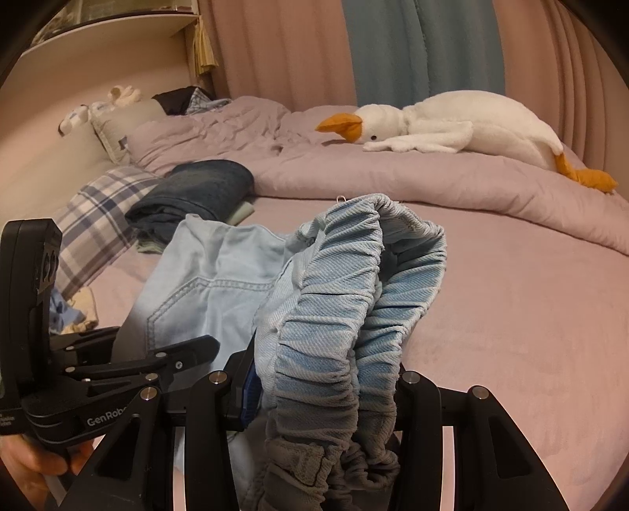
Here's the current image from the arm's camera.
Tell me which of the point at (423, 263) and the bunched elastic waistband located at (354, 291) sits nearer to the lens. the bunched elastic waistband located at (354, 291)
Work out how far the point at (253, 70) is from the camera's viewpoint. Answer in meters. approximately 1.025 m
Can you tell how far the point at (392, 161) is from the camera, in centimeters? approximately 41.9 cm
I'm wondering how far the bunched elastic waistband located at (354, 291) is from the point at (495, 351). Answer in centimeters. approximately 21.2 cm
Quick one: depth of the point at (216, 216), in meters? approximately 0.391 m
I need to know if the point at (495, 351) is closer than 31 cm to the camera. yep
